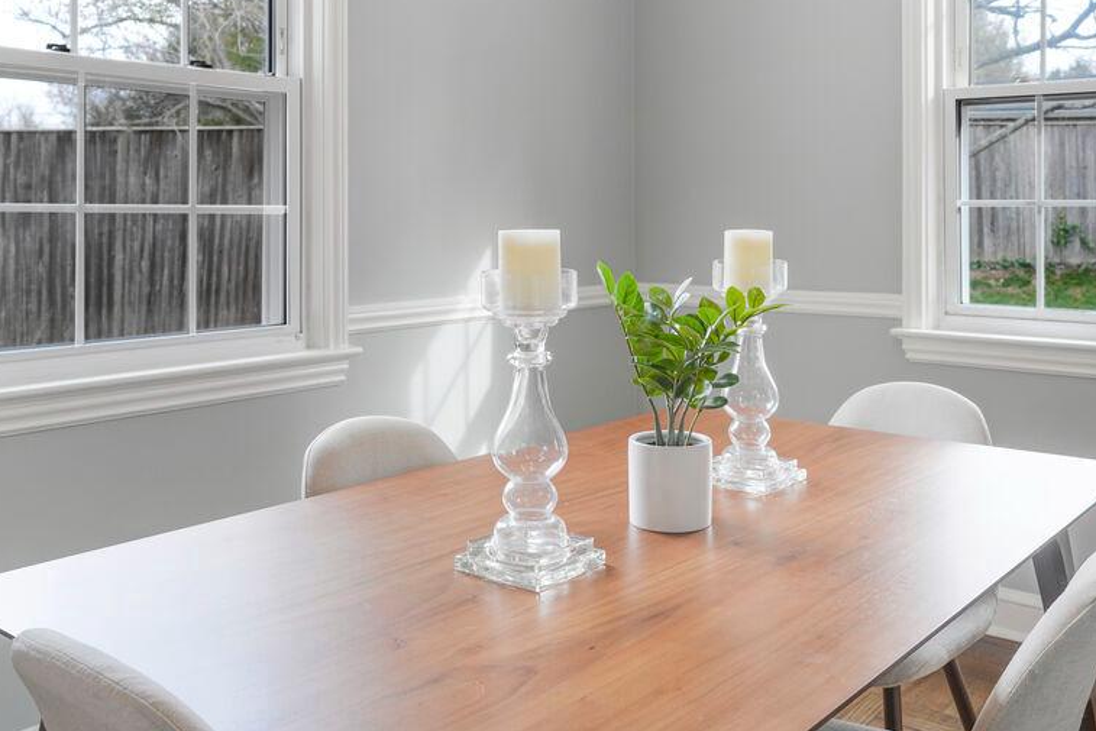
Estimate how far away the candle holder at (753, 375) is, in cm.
170.3
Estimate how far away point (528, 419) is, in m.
1.228
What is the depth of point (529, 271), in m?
1.254
